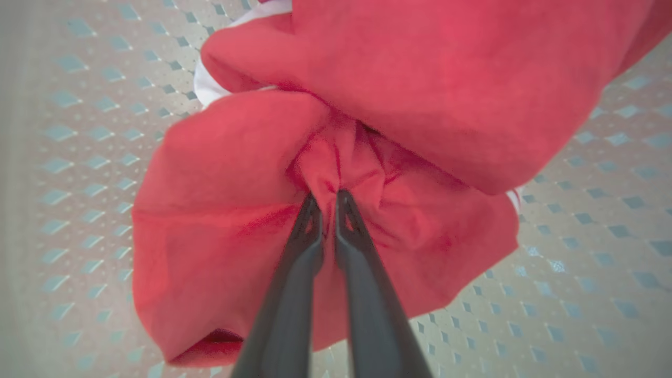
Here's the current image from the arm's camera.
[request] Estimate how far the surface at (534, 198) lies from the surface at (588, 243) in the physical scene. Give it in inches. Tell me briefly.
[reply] Around 1.2 inches.
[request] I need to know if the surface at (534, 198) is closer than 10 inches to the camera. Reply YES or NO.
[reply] YES
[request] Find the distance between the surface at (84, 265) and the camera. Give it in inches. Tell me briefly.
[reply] I'd say 4.8 inches.
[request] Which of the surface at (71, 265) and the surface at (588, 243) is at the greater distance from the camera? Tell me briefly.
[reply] the surface at (71, 265)
